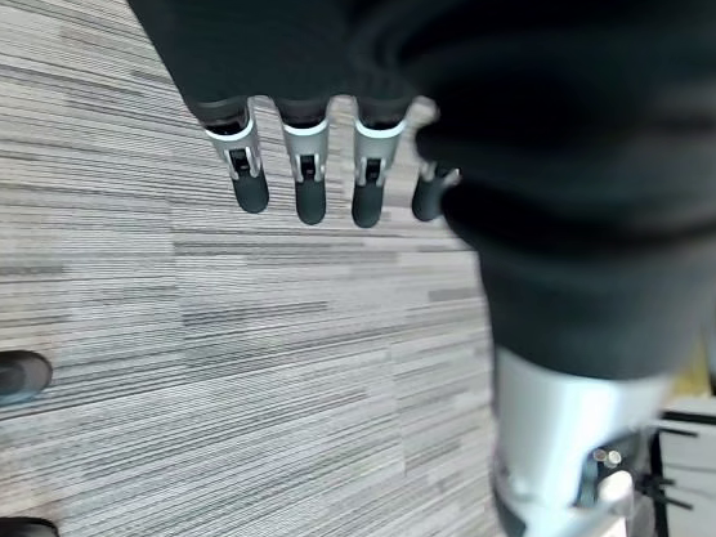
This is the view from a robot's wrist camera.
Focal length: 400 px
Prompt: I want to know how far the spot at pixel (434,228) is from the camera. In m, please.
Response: Approx. 0.938 meters.

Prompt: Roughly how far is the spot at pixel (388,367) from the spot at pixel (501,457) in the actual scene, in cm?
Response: Approx. 71.9 centimeters.

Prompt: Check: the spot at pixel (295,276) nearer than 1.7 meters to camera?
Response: Yes.

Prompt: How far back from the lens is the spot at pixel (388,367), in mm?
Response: Approx. 817 millimeters.

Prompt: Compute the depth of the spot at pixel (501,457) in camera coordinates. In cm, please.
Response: Approx. 11.5 centimeters.

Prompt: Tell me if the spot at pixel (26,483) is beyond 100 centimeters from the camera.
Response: No.

